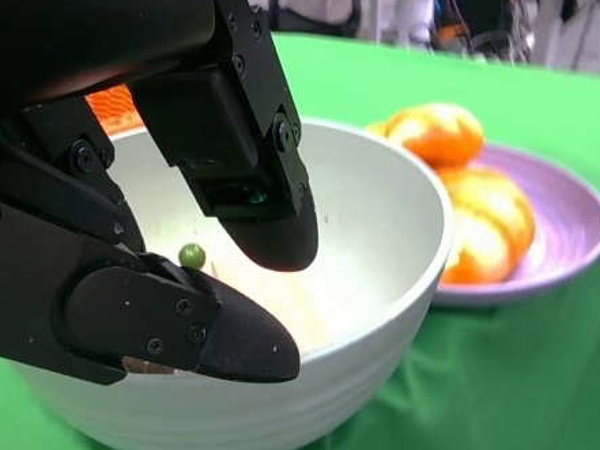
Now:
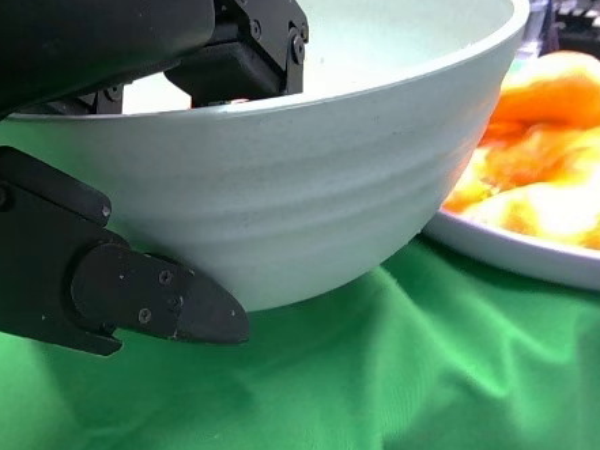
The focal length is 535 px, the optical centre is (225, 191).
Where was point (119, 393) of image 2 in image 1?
out of view
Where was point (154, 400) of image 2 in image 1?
out of view
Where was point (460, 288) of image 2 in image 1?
hidden
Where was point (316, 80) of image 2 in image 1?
hidden
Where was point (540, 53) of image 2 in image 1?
out of view
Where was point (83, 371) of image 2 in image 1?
out of view
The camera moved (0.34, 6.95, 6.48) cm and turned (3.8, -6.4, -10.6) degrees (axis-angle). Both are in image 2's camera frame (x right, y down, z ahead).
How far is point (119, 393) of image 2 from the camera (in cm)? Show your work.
Same point in image 1: out of view, so can't triangulate
Depth ≈ 16.0 cm
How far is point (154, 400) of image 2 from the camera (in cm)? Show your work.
Same point in image 1: out of view, so can't triangulate
Depth ≈ 15.8 cm
